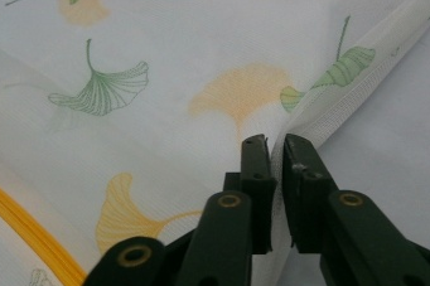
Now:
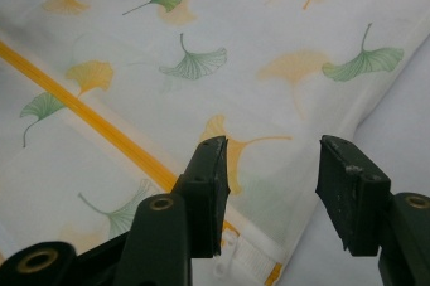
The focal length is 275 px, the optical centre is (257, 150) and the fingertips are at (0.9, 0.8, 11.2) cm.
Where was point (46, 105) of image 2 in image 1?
out of view
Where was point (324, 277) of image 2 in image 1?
out of view
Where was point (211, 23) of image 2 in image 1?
[128, 22]
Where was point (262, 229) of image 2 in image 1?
out of view
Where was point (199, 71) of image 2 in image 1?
[110, 101]
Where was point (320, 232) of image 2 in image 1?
out of view
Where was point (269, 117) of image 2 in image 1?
[200, 178]
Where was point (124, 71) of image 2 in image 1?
out of view
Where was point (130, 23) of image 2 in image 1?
[16, 20]
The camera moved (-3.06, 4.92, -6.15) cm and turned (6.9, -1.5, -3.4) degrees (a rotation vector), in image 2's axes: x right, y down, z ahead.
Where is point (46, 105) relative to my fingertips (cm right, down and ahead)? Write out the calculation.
Same point in image 1: out of view, so can't triangulate
Depth by eye ≈ 23.3 cm
Right of the camera ≈ -18.1 cm
Down from the camera ≈ -3.9 cm
From the fingertips = (right, down, depth) − fingertips = (-18.1, -3.9, 23.3) − (0.9, 0.8, 11.2) = (-19.0, -4.7, 12.1) cm
Between the fingers? no
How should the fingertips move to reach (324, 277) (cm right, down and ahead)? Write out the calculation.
Same point in image 1: out of view, so can't triangulate
Depth by eye ≈ 13.9 cm
Right of the camera = (x − centre x) × depth ÷ focal length = (324 − 257) × 13.9 ÷ 275 = 3.4 cm
Down from the camera = (y − centre y) × depth ÷ focal length = (277 − 150) × 13.9 ÷ 275 = 6.4 cm
From the fingertips = (right, down, depth) − fingertips = (3.4, 6.4, 13.9) − (0.9, 0.8, 11.2) = (2.5, 5.6, 2.7) cm
Between the fingers? no
